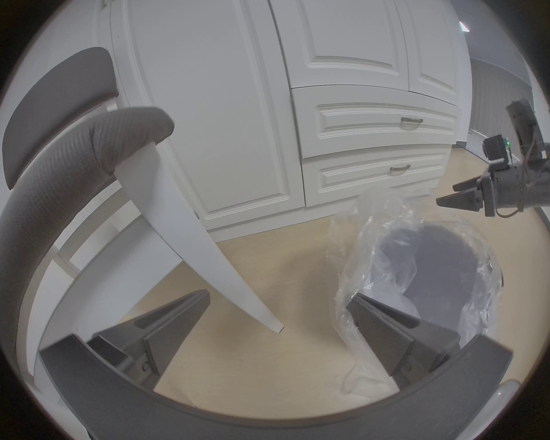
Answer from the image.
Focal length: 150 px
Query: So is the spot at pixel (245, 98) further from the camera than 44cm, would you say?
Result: no
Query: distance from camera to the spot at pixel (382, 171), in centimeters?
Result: ~45.1cm
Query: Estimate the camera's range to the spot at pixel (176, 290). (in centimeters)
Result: ~45.1cm
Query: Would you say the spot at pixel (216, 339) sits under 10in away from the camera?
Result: no
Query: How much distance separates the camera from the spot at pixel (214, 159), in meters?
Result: ~0.369m
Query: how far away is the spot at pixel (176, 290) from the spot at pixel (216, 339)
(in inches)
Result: ~9.9in
